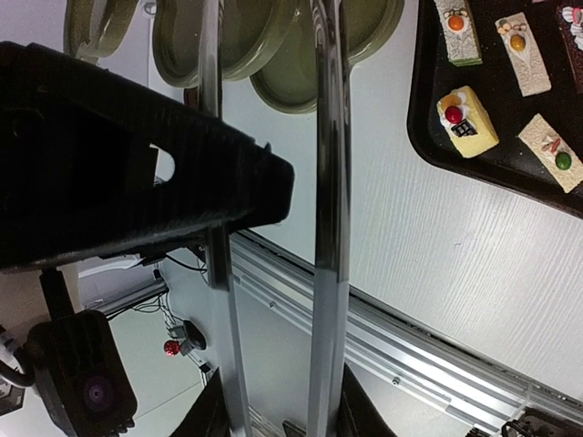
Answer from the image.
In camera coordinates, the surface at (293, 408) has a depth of 0.600 m.
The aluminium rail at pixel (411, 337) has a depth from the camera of 0.361 m.
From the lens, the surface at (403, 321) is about 0.370 m away.
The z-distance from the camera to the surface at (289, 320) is 0.506 m.
